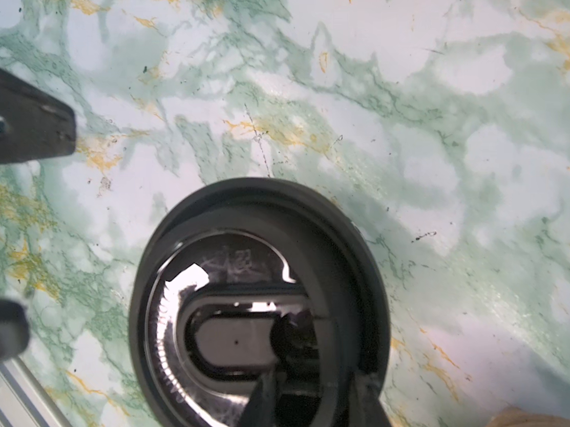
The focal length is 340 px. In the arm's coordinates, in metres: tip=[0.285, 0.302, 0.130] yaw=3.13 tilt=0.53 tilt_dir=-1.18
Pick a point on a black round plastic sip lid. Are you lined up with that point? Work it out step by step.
Black round plastic sip lid: pixel (260, 292)
Going straight down, the gripper lands at: (306, 392)
Offset right in the image ≈ -0.011 m
Offset up in the image ≈ 0.026 m
Image right, in the arm's axes = (cos(yaw), sin(yaw)) = (cos(3.13), sin(3.13)) = (-1.000, 0.012)
Image up, in the arm's axes = (-sin(yaw), cos(yaw)) = (-0.012, -1.000)
Move = offset right * image right + offset up * image up = -0.011 * (-1.000, 0.012) + 0.026 * (-0.012, -1.000) = (0.011, -0.026) m
Target = tip + move = (0.285, 0.302) + (0.011, -0.026) = (0.296, 0.276) m
Distance to move = sqrt(0.011^2 + (-0.026)^2) = 0.028 m
Lined up (within 0.02 m)? 0.028 >= 0.02, so no
